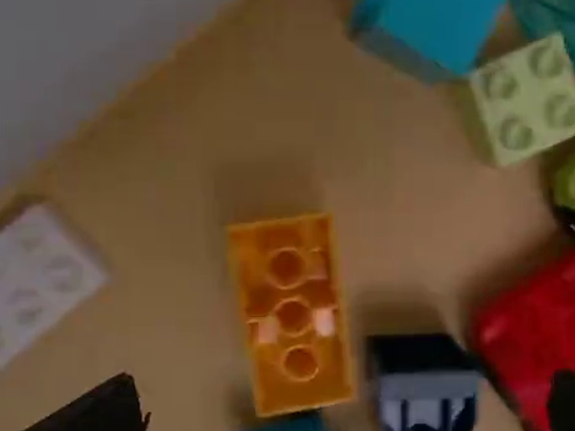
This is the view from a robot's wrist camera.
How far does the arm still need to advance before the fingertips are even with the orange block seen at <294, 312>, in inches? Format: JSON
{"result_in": 2}
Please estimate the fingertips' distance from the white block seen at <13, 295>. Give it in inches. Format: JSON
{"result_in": 5}
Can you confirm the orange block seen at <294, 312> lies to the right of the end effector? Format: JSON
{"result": false}
